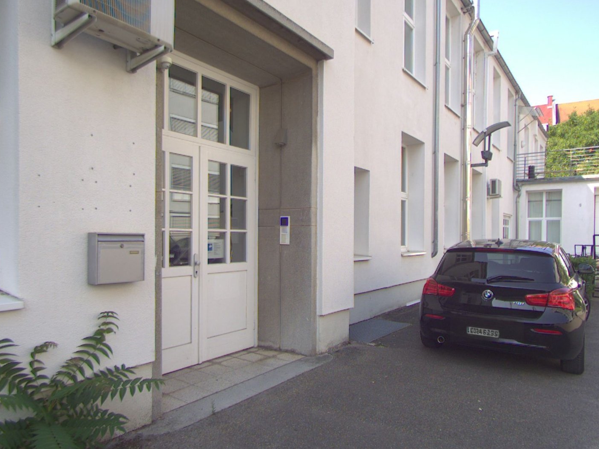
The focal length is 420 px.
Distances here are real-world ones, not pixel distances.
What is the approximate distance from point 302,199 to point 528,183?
17016mm

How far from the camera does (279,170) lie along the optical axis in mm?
5203

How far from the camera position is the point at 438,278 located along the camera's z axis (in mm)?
5086

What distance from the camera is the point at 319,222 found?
16.6 ft

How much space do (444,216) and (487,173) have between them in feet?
14.6

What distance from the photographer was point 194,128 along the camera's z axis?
4.57 metres

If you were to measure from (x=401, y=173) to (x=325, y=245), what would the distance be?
5.31 metres

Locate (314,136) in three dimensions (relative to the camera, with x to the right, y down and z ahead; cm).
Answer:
(17, -102, 508)

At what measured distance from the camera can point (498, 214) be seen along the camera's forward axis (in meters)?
17.0

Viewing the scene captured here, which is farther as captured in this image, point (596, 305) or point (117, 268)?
point (596, 305)

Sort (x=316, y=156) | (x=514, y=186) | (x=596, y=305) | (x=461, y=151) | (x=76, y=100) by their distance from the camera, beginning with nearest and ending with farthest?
1. (x=76, y=100)
2. (x=316, y=156)
3. (x=596, y=305)
4. (x=461, y=151)
5. (x=514, y=186)

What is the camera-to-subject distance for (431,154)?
10.2 m

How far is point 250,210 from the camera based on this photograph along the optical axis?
5.32 metres

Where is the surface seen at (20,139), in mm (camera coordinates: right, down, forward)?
(-1620, -475, 2355)

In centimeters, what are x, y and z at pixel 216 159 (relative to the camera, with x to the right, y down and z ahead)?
(-96, -73, 480)

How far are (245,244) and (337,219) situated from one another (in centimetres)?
121

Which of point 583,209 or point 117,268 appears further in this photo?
point 583,209

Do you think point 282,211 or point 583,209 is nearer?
point 282,211

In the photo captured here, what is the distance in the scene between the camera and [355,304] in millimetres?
7004

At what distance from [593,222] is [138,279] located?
20.2 metres

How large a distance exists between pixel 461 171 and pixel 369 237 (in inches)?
235

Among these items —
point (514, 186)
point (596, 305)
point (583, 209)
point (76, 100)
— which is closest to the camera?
point (76, 100)

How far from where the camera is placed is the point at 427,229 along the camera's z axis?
1002cm
